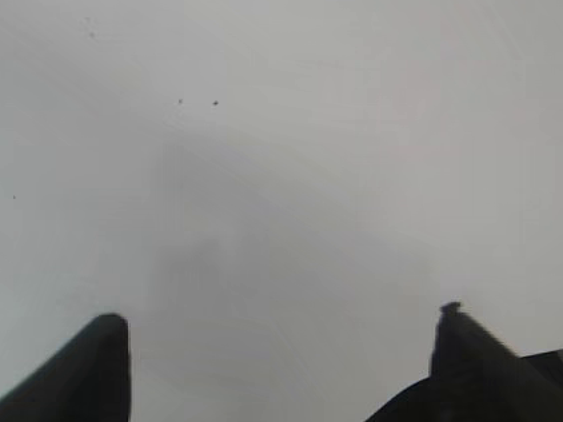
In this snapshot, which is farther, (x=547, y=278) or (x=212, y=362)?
(x=547, y=278)

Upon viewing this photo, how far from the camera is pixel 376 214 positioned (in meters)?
0.27

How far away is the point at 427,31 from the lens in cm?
25.1

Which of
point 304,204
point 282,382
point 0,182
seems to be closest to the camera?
point 0,182

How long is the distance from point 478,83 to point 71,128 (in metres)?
0.16

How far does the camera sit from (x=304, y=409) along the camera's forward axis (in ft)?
0.94

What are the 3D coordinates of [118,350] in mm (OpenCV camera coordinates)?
(-27, 23, 110)

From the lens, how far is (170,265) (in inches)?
10.06

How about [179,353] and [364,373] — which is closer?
[179,353]

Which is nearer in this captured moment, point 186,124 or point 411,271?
point 186,124

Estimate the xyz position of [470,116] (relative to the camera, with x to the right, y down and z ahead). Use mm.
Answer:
(76, -38, 265)

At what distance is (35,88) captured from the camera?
8.93 inches

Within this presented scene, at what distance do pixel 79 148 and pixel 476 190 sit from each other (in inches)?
6.29

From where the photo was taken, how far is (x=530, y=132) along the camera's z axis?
272 mm

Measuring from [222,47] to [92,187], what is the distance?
0.07m

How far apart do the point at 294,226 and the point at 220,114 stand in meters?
0.05

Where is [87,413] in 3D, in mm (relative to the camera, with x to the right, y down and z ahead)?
(-28, 29, 96)

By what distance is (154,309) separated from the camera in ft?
0.85

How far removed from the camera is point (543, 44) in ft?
0.86

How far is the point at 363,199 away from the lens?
26.5cm

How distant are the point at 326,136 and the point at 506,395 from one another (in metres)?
0.17

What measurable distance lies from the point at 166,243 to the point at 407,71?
4.51 inches

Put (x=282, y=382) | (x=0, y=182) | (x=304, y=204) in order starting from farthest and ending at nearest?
(x=282, y=382)
(x=304, y=204)
(x=0, y=182)
